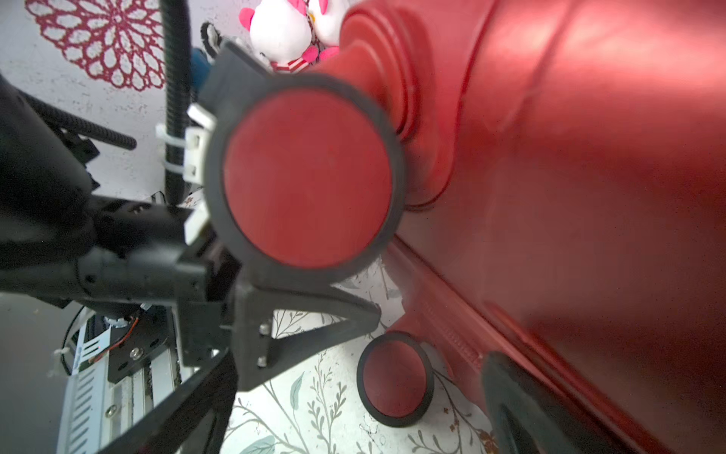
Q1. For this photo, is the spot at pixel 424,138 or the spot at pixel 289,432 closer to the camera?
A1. the spot at pixel 424,138

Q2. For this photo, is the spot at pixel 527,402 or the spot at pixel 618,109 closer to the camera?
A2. the spot at pixel 618,109

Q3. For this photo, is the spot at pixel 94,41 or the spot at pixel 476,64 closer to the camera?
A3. the spot at pixel 476,64

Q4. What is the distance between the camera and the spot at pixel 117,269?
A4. 13.7 cm

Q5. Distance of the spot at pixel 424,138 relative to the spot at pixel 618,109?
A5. 4.9 cm

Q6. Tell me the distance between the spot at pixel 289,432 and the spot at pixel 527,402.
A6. 21.8 cm

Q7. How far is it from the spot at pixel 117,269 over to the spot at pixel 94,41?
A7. 54.5 cm

